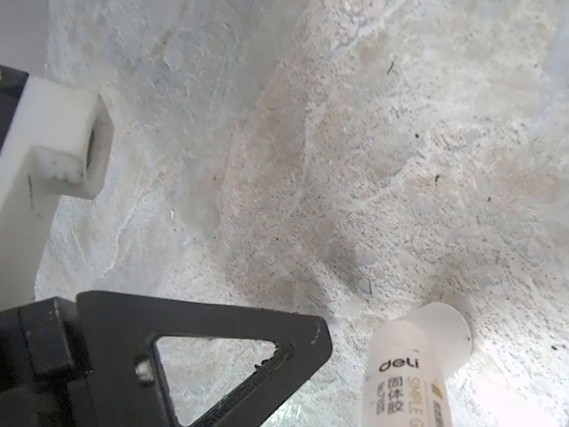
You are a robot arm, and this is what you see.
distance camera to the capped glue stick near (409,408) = 10.3 centimetres
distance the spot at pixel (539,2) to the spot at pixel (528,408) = 12.2 centimetres
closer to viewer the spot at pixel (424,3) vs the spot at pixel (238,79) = the spot at pixel (424,3)
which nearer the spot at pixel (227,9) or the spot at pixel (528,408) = the spot at pixel (528,408)
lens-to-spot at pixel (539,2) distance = 12.8 centimetres
